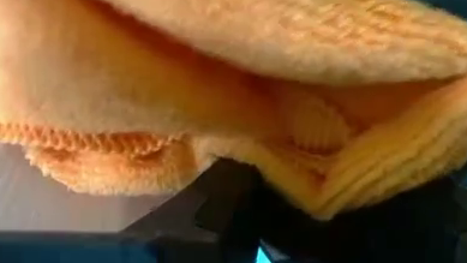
Identify whether the microfiber cloth located at (153, 45) is left or right of the gripper in the image.
Answer:
left
